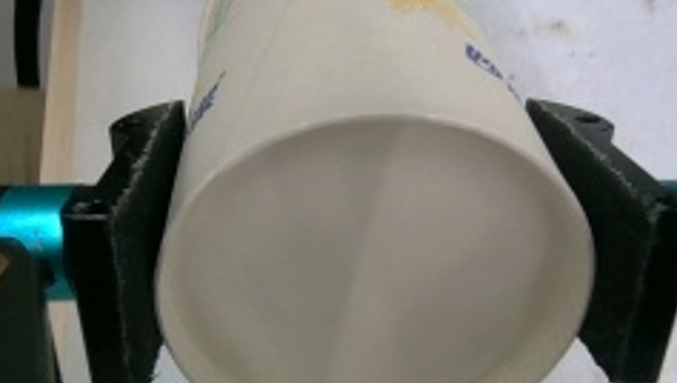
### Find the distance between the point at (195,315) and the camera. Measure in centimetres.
8.0 centimetres.

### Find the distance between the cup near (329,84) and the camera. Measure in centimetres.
7.2 centimetres.

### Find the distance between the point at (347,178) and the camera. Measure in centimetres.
7.1 centimetres.

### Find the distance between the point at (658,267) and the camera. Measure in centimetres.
7.7 centimetres.

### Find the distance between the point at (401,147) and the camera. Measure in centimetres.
7.0 centimetres.

